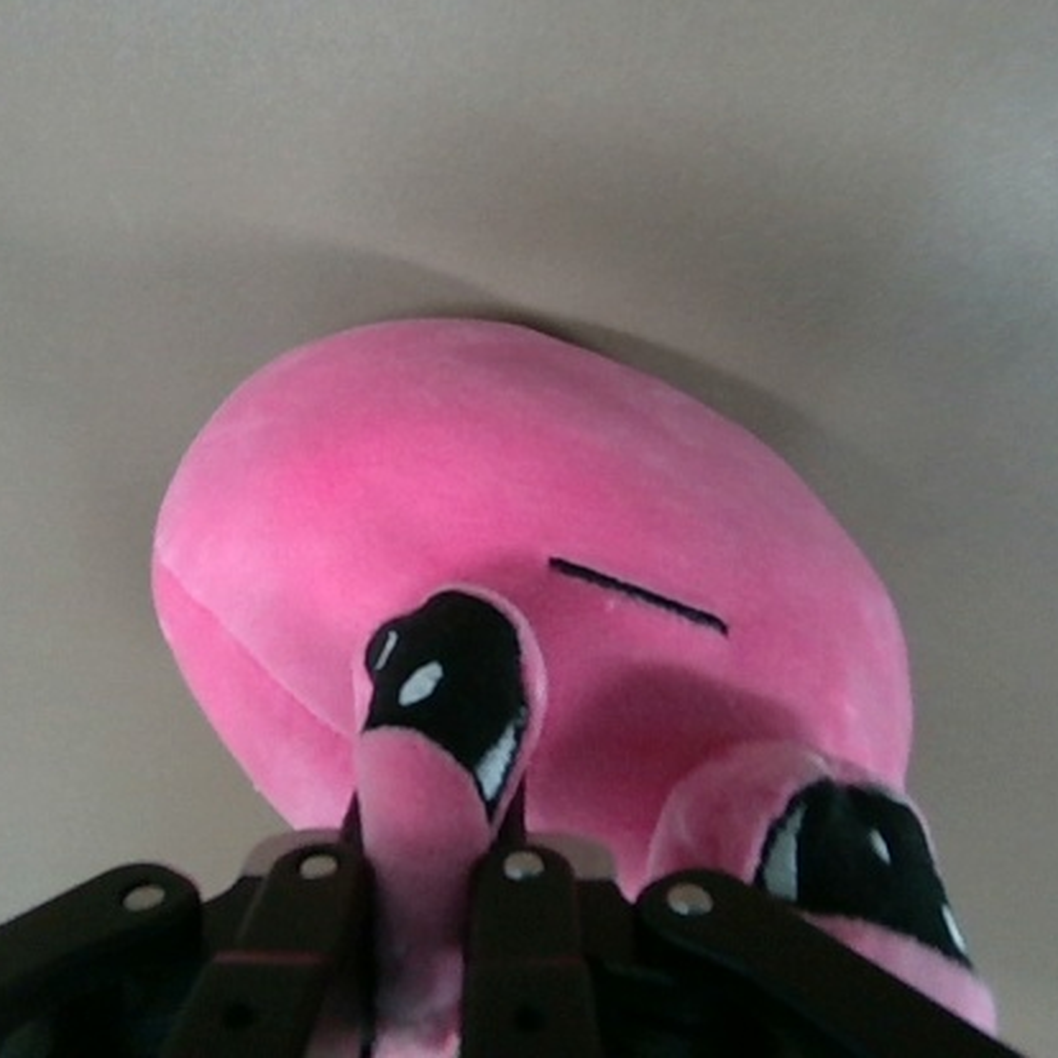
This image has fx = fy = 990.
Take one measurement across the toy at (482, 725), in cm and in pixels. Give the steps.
True span ≈ 13.3 cm
Opposite edges: (255, 782), (895, 624)
Apparent span = √((895 - 255)² + (782 - 624)²) = 659 px
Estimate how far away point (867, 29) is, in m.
0.258
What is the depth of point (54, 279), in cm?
28.3
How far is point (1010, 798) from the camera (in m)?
0.350
